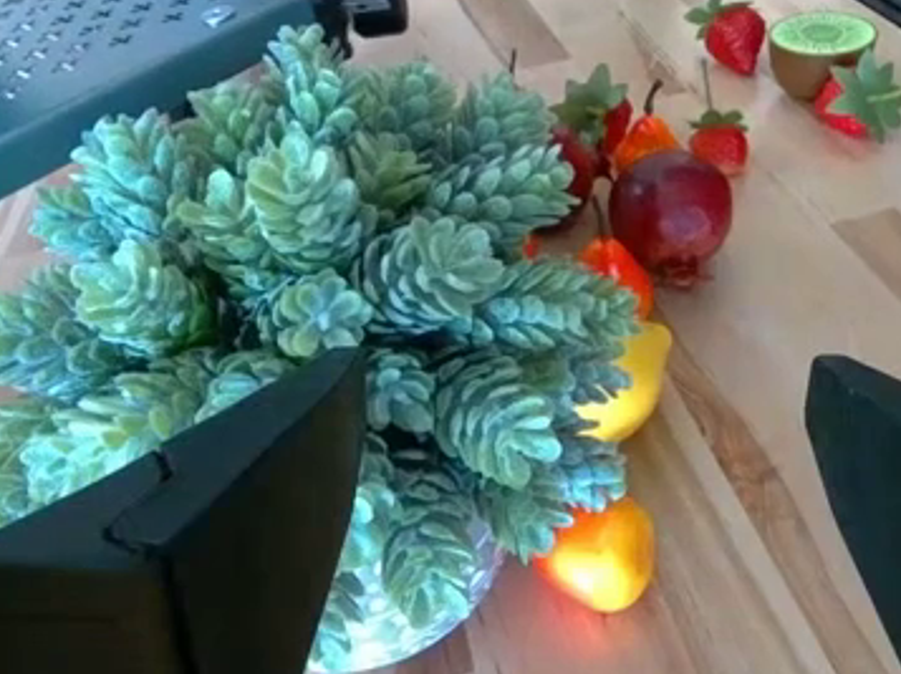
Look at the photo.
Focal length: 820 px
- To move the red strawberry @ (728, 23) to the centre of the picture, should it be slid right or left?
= left
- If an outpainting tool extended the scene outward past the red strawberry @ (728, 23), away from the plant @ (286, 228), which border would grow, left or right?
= right
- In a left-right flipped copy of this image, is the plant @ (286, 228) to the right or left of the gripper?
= right
